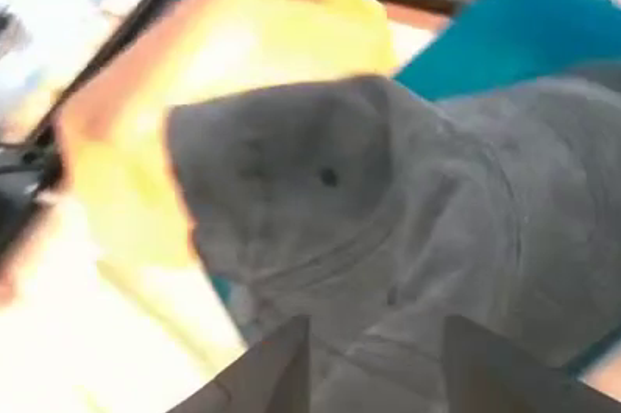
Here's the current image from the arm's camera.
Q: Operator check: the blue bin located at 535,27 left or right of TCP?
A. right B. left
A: A
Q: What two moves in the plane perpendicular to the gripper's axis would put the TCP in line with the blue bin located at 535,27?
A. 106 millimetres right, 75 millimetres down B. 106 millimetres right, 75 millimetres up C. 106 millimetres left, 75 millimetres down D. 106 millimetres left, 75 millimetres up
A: B
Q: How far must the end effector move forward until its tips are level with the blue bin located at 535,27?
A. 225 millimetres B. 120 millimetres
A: A
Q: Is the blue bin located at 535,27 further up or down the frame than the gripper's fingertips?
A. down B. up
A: B
